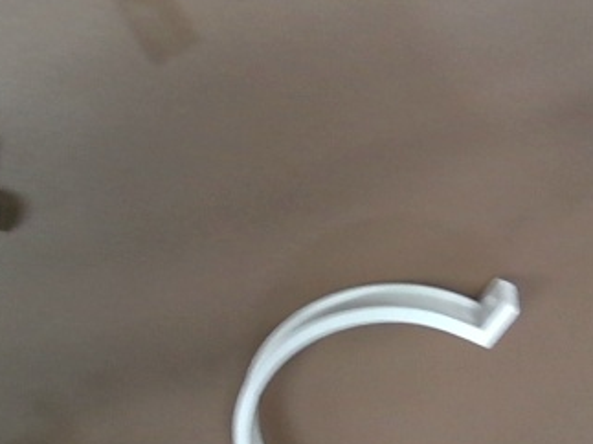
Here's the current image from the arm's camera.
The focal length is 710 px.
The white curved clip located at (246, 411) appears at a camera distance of 354 mm.
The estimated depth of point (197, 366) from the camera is 366 mm.
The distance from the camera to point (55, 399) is 381 mm.
